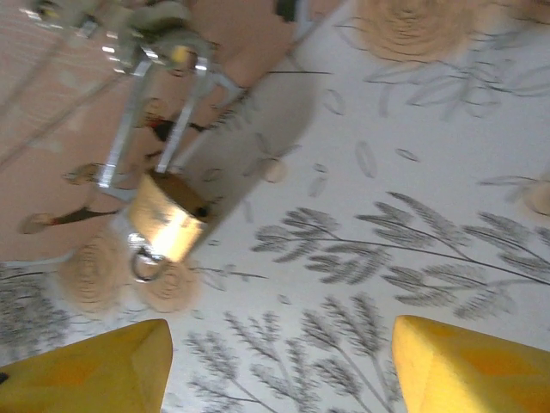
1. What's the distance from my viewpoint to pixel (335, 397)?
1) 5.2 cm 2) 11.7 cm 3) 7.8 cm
2)
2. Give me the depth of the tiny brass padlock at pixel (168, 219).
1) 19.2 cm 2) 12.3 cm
2)
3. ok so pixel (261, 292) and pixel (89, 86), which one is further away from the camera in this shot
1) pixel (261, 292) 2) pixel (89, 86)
1)
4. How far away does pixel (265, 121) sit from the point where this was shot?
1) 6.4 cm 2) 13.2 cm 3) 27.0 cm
2)
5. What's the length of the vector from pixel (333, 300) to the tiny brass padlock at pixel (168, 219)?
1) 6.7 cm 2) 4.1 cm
1)
